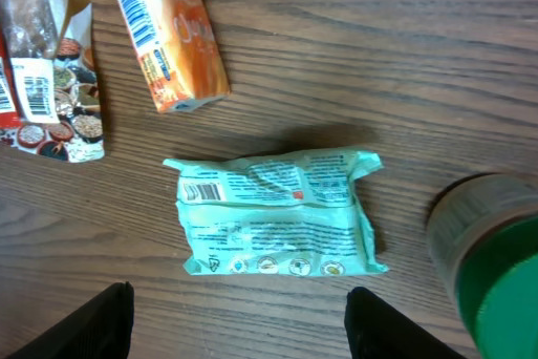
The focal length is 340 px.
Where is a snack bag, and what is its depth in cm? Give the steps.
Position in the image: (274, 220)
Edge pixels: (181, 222), (362, 210)
Size in pixels = √((362 - 181)² + (222 - 210)²) = 181 px
Actual size ≈ 10.7 cm
Distance = focal length · actual size / size in pixels = 340 · 10.7 / 181 = 20.1 cm
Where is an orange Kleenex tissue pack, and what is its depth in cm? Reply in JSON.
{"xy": [165, 13], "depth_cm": 15.4}
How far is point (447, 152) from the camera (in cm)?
17.9
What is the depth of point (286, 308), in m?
0.23
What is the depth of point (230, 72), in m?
0.20
